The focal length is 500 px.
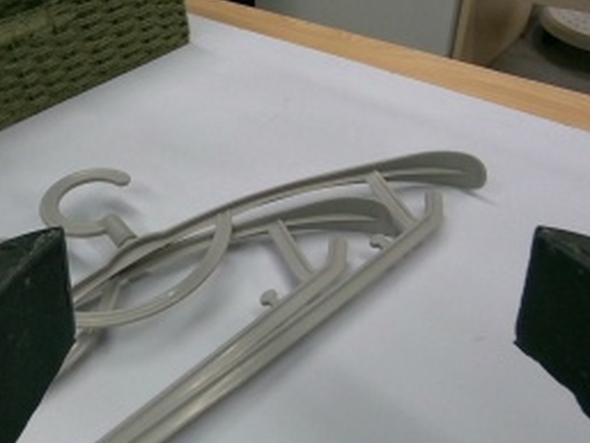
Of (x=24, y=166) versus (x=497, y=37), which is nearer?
(x=24, y=166)

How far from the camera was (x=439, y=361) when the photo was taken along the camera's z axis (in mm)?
251

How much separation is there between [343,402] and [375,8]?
1.51m

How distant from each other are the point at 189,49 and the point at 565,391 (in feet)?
1.50

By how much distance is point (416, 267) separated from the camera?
29.6 cm

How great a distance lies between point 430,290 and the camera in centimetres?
28.4

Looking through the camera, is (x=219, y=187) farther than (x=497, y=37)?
No

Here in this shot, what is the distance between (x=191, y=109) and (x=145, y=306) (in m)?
0.23

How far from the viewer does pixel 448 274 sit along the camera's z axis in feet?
0.96

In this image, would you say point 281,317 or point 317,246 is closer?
point 281,317

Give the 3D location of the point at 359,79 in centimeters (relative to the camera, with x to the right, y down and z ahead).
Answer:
(5.8, -13.0, 46.1)

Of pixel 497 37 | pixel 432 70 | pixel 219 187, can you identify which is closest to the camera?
pixel 219 187

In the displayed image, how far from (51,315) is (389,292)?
0.22m

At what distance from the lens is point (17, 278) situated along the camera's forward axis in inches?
2.84

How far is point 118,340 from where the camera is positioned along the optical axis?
0.852 feet

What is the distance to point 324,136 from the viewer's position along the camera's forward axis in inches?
15.65

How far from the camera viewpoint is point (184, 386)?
0.23 meters

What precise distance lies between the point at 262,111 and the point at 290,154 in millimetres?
69

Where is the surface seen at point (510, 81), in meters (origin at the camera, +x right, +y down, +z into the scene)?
(0.202, -0.132, 0.488)

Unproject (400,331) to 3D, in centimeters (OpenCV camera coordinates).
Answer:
(5.4, 5.7, 26.4)

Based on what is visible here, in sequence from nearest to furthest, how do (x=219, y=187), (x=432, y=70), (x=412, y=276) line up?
(x=412, y=276) → (x=219, y=187) → (x=432, y=70)

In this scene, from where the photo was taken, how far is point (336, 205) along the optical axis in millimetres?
308

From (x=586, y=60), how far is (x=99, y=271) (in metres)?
1.87
